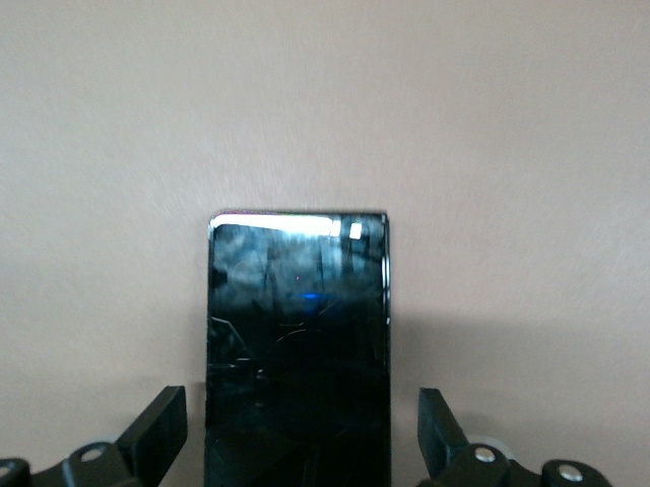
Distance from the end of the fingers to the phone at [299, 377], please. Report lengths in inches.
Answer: 0.7 in
